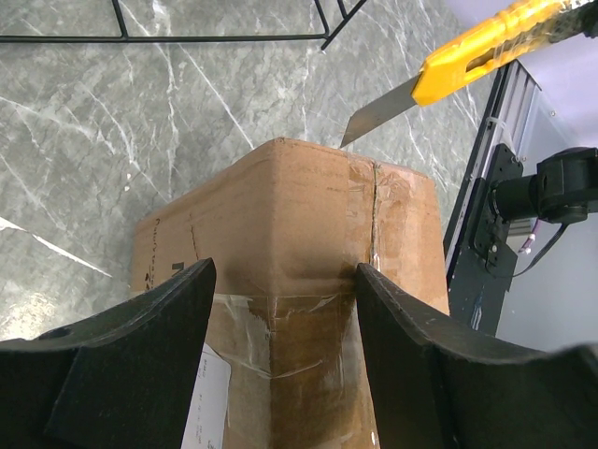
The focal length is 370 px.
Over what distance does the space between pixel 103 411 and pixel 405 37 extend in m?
0.58

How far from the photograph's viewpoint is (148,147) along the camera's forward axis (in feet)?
1.06

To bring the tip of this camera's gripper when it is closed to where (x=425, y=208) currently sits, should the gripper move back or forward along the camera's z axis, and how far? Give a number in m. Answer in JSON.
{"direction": "forward", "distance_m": 0.025}

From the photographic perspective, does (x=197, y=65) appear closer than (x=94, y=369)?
No

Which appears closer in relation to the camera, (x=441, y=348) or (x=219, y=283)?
(x=441, y=348)

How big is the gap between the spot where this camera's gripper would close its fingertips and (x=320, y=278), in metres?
0.02

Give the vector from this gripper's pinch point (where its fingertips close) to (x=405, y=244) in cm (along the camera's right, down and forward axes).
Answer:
(5.4, -1.0, 1.3)

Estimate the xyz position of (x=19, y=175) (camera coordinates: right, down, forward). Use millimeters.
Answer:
(-210, -39, 273)

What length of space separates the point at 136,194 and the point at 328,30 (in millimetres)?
281

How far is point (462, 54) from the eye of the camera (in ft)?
0.37

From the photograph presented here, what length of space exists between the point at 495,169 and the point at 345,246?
0.53m

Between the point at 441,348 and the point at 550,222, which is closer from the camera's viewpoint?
the point at 441,348

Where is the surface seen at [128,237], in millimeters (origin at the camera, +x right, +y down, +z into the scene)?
(-142, 9, 306)

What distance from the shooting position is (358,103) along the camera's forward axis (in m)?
0.46

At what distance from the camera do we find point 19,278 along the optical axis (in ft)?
0.87

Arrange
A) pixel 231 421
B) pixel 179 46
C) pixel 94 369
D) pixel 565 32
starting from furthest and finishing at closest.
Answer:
pixel 179 46, pixel 231 421, pixel 565 32, pixel 94 369

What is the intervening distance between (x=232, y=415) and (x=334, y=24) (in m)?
0.46

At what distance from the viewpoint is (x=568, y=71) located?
64.4cm

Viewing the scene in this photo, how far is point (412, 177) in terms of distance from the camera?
0.563 ft

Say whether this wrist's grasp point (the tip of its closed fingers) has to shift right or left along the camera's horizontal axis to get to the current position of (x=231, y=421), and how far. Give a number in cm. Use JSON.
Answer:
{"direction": "left", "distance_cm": 1.9}

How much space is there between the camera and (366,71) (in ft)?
1.54

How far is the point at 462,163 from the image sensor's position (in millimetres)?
547

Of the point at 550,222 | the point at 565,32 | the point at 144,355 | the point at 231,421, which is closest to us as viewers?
the point at 144,355

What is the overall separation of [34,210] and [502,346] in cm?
31.7

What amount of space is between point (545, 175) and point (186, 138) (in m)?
0.45

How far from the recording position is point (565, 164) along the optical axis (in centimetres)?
45.8

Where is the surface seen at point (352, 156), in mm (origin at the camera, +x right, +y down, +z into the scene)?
(22, -29, 149)
